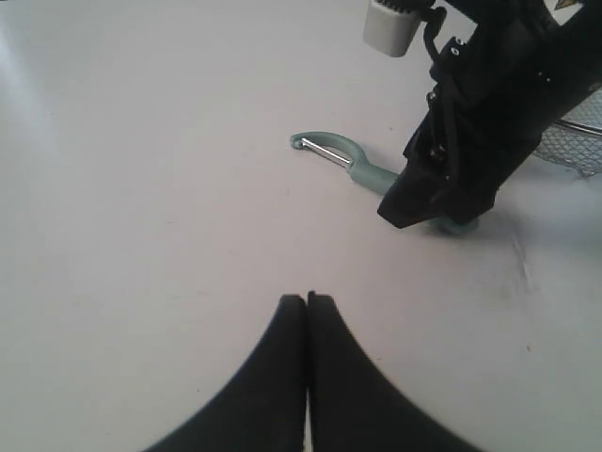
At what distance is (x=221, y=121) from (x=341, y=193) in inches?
5.47

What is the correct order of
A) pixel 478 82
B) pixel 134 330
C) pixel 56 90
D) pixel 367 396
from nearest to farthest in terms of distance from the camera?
pixel 367 396 < pixel 478 82 < pixel 134 330 < pixel 56 90

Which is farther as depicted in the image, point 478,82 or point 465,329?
point 465,329

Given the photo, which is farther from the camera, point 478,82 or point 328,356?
point 478,82

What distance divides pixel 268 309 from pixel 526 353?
13.9cm

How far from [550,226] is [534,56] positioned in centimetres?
16.0

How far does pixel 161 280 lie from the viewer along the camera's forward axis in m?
0.28

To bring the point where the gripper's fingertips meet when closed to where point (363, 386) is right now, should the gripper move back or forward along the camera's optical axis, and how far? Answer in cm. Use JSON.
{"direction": "back", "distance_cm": 4.4}

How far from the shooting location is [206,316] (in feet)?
0.85

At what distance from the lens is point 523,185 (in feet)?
1.15

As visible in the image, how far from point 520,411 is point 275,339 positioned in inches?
7.22

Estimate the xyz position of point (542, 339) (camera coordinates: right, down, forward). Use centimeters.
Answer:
(13.0, 7.2, 25.1)

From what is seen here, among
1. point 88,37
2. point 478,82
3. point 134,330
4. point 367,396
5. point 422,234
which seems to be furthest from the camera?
point 88,37

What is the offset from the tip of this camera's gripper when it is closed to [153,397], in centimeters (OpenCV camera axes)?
(-7.1, 6.0, 10.4)

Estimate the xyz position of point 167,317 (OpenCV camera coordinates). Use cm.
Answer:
(-7.3, 6.2, 25.8)

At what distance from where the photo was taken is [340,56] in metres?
0.52

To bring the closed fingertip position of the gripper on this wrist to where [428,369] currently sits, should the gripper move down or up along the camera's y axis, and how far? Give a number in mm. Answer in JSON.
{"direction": "down", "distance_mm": 52}

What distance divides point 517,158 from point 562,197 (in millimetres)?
133

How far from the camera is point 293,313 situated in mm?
104

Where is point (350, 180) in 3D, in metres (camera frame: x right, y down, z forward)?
(0.039, -0.019, 0.353)

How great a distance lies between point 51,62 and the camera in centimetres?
49.0

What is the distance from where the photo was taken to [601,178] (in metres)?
0.36

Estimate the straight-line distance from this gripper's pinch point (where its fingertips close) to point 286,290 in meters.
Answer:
0.15

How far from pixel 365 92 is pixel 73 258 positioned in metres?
0.30

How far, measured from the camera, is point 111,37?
542 mm

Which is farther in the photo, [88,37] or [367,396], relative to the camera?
[88,37]

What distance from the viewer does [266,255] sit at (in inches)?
11.55
